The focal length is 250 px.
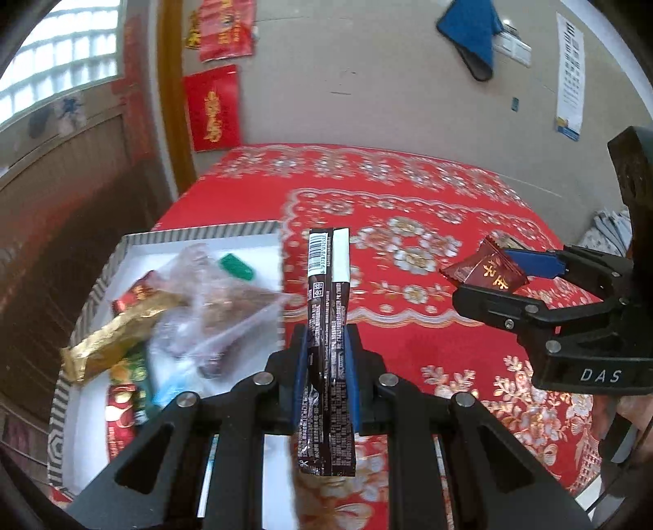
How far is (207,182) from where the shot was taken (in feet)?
1.486

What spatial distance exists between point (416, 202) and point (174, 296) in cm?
40.7

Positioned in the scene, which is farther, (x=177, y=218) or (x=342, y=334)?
(x=177, y=218)

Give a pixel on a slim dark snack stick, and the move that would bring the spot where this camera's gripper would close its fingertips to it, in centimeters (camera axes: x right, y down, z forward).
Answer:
[326, 326], offset (0.2, -0.7, -0.9)

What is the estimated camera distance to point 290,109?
58.6 centimetres

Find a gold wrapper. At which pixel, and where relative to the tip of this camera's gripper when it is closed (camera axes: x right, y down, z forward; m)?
(118, 330), offset (-0.181, 0.019, 0.031)

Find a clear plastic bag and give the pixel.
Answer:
(216, 302)

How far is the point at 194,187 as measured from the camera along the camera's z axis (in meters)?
0.437

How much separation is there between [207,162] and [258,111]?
0.774 ft

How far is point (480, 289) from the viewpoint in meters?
0.111

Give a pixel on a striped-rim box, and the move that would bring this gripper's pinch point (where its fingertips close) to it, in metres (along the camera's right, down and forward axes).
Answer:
(260,228), offset (-0.073, -0.082, 0.156)

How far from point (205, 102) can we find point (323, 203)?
20.97 inches

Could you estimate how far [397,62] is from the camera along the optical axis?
0.478m

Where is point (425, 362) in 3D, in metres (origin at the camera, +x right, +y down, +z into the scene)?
(0.094, 0.086, 0.206)

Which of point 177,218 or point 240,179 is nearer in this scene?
point 177,218

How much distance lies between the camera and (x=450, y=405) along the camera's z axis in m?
0.065

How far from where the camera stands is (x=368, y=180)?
47.4 cm

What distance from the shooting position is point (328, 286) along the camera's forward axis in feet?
0.442

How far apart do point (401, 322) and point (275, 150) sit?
548mm

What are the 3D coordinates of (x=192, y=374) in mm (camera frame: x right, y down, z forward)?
(-84, 68, 136)

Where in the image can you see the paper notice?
(569,73)

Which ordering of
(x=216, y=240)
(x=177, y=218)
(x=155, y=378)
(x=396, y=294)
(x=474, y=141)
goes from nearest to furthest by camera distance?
(x=155, y=378) → (x=396, y=294) → (x=216, y=240) → (x=177, y=218) → (x=474, y=141)
